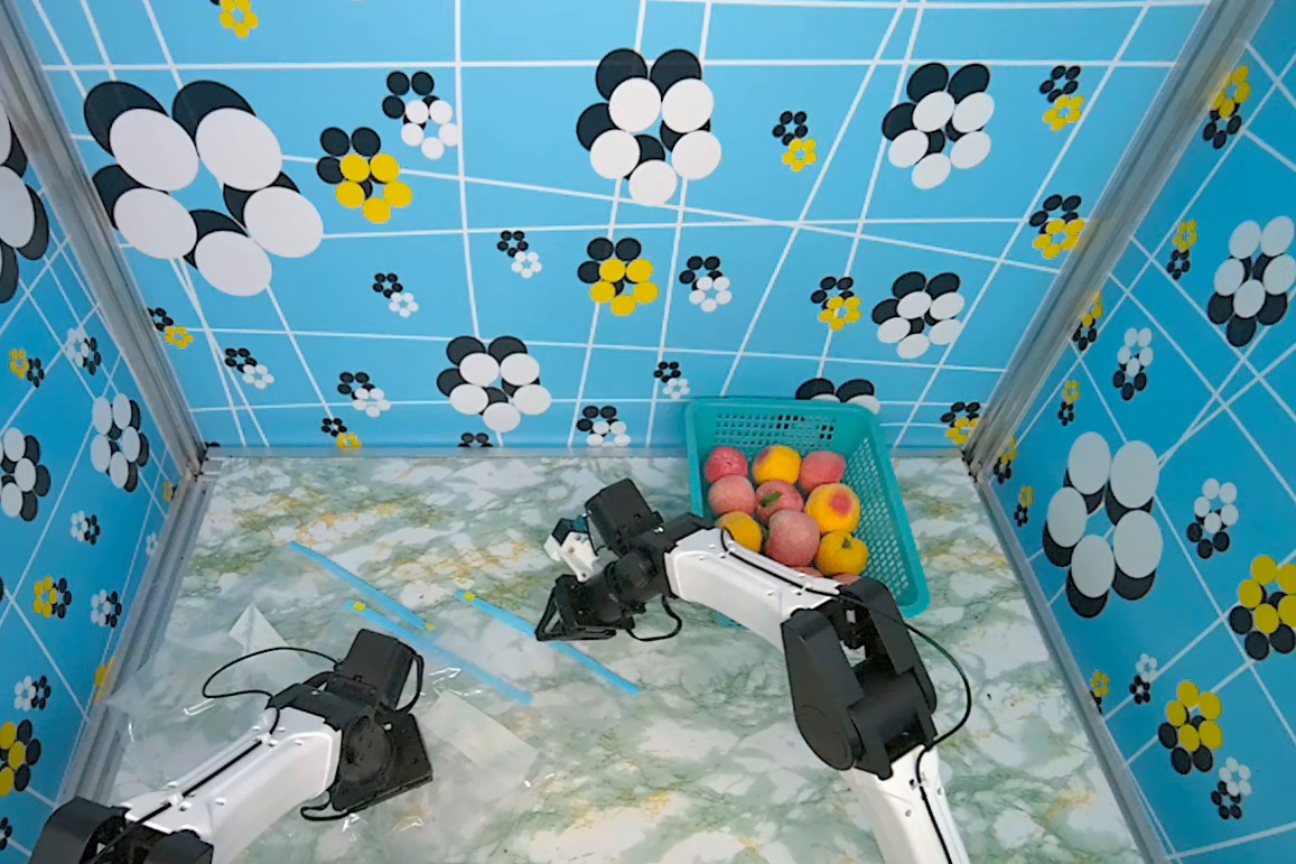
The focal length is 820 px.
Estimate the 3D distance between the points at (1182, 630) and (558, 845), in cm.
70.2
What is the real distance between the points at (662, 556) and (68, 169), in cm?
77.1
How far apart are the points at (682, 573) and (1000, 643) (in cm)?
50.5
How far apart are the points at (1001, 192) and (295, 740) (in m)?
0.97
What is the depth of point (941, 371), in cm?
116.6
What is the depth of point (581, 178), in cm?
95.6
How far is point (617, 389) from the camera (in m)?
1.19
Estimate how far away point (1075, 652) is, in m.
1.06
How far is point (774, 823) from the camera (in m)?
0.88
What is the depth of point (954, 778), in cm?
91.2
